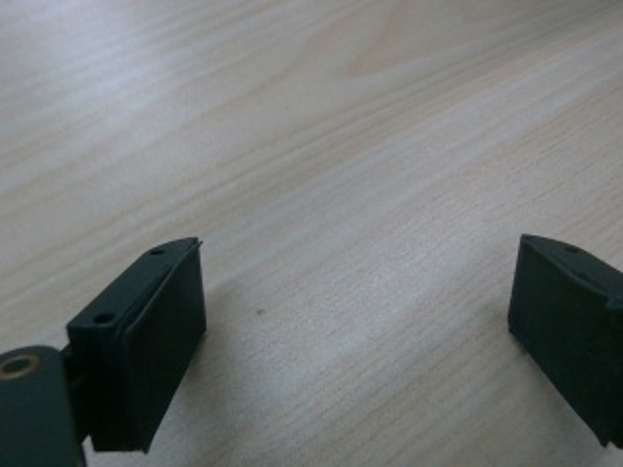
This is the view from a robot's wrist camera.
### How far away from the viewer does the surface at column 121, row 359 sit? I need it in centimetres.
Somewhere near 6.1 centimetres.

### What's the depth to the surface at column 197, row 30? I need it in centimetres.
Depth: 16.3 centimetres.

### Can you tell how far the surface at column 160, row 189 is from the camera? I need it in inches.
5.0 inches or so.

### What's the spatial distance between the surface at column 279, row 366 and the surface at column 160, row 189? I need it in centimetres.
I'd say 6.4 centimetres.

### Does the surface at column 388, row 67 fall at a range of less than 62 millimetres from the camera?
no

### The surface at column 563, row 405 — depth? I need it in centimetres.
Somewhere near 9.4 centimetres.

